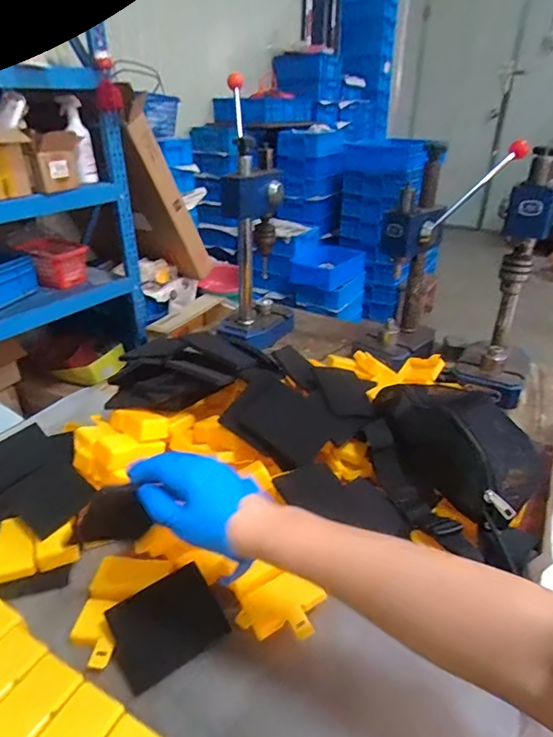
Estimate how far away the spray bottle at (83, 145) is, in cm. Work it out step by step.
Edges: (65, 94), (93, 183)
Physical span ≈ 27.5 cm
Span in pixels = √((93 - 65)² + (183 - 94)²) = 93 px
Focal length ≈ 470 px
Depth = focal length × physical span / span in pixels = 470 × 27.5 / 93 = 139.0 cm
